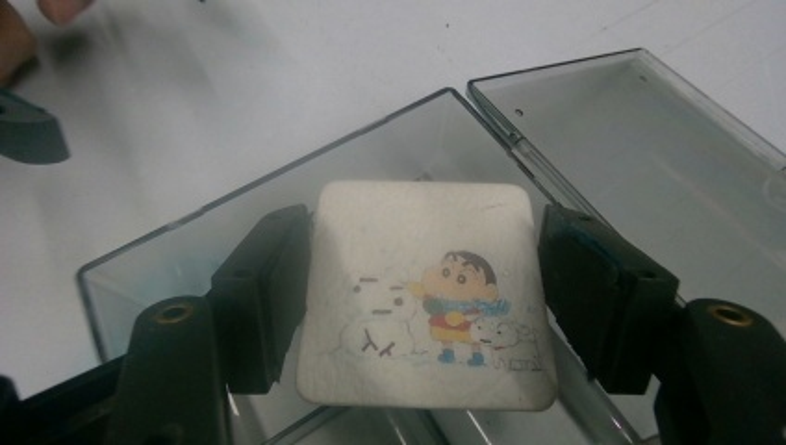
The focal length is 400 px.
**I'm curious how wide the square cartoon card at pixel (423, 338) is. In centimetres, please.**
4.9cm

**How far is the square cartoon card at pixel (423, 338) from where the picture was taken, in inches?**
3.1in

